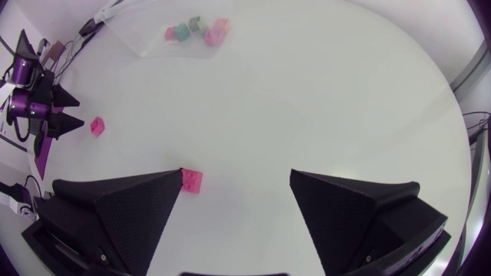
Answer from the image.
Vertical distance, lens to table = 24 centimetres
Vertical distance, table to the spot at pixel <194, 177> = 2 centimetres
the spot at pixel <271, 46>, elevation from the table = 0 centimetres
